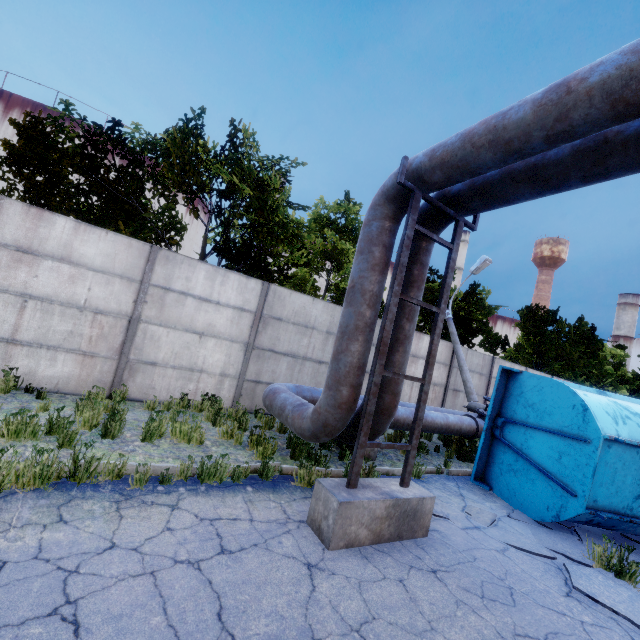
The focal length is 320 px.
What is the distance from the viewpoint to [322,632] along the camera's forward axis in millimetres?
2695

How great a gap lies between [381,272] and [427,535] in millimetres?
3909

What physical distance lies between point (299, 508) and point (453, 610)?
2135 millimetres

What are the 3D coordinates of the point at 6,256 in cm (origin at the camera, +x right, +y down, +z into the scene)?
(-628, -127, 641)

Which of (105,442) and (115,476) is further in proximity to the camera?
(105,442)

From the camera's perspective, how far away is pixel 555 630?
11.1ft

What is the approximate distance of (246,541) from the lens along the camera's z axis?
3613 mm

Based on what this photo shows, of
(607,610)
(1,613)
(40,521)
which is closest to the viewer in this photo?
(1,613)

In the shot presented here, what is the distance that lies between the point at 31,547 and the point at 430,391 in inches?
483

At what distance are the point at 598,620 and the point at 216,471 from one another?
5.06 m

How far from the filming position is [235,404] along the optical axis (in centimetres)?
886

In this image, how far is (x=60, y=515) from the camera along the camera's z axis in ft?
10.9

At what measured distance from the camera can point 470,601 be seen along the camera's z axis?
3.52m

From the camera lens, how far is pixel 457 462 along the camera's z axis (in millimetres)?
9250

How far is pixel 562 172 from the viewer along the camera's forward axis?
3.64 m

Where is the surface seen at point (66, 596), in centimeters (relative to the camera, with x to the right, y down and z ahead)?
(-196, 213, 247)

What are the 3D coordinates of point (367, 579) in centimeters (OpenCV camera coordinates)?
(52, 281, 347)

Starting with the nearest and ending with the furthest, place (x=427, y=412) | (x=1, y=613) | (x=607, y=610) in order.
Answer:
(x=1, y=613), (x=607, y=610), (x=427, y=412)

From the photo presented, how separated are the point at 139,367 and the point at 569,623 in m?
8.52

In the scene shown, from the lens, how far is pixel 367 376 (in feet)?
36.5

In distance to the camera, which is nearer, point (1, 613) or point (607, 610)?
point (1, 613)

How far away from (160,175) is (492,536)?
43.0ft

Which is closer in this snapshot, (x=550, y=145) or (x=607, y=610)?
(x=550, y=145)
